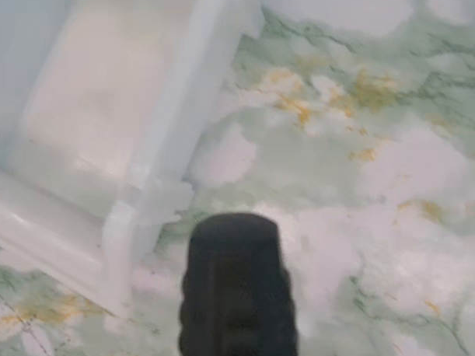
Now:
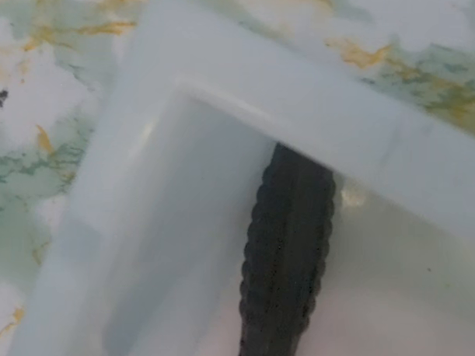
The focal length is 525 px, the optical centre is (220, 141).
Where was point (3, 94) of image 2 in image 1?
out of view
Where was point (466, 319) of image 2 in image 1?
[173, 12]
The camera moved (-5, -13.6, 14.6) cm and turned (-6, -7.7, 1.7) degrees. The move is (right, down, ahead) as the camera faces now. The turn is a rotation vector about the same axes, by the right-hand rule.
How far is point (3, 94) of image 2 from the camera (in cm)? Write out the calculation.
Match in image 1: out of view, so can't triangulate
Estimated depth ≈ 17.5 cm
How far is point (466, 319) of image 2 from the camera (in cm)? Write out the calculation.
Match in image 1: (173, 12)
Lens distortion: small, but non-square pixels can throw off triangulation
Estimated depth ≈ 13.0 cm
